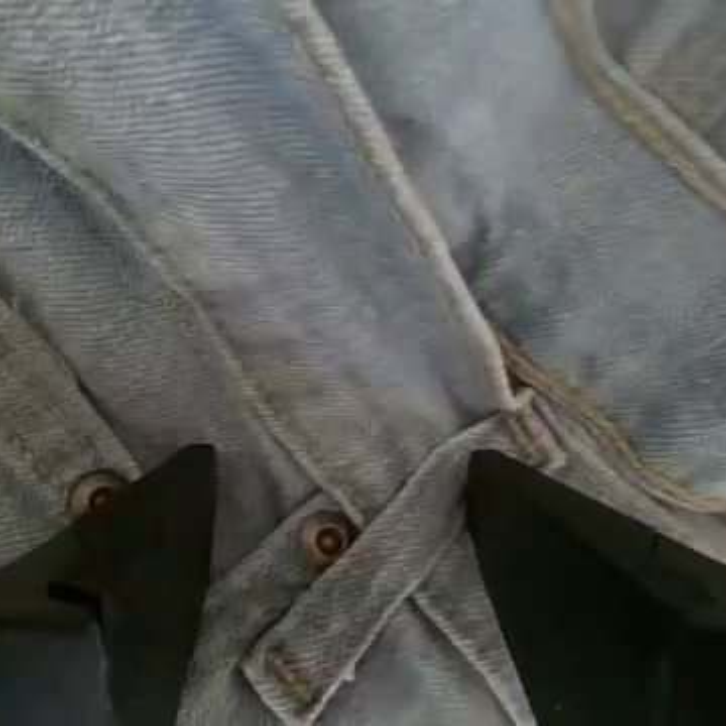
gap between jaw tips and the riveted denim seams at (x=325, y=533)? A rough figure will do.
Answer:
0.01 metres
